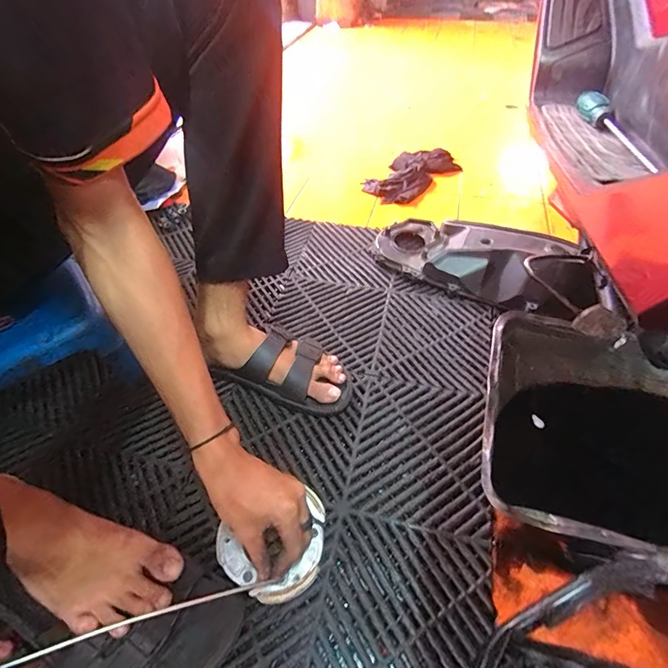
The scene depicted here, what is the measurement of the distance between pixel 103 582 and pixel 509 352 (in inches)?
22.89

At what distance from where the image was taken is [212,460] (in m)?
0.366

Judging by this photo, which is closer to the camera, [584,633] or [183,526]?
[584,633]

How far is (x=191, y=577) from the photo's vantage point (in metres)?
0.407

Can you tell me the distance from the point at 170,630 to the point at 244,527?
0.132 metres

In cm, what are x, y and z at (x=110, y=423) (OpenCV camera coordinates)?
(-32.4, 13.0, 54.9)

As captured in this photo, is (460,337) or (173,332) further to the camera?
(460,337)

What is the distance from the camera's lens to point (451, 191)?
959 millimetres

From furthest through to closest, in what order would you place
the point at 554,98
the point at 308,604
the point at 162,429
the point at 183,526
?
1. the point at 554,98
2. the point at 162,429
3. the point at 183,526
4. the point at 308,604

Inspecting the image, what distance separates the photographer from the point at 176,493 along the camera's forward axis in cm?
48.1

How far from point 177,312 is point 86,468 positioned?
0.306 meters

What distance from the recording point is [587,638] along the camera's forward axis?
37.5cm

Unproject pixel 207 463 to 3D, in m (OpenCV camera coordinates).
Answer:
(-0.121, 0.124, 0.364)

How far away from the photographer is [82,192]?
1.029ft

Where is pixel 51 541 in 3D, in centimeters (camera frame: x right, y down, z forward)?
(-27.9, 20.5, 37.5)

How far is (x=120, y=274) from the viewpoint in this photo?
33.9cm

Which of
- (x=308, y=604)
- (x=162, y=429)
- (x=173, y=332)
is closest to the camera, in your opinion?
(x=173, y=332)

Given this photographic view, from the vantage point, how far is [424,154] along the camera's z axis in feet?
3.323

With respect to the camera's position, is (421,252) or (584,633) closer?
(584,633)

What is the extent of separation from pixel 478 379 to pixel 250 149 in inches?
17.70

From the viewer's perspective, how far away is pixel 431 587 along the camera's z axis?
0.415 metres

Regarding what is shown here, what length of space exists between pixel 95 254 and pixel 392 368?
0.424 metres

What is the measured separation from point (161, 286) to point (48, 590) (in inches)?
12.70
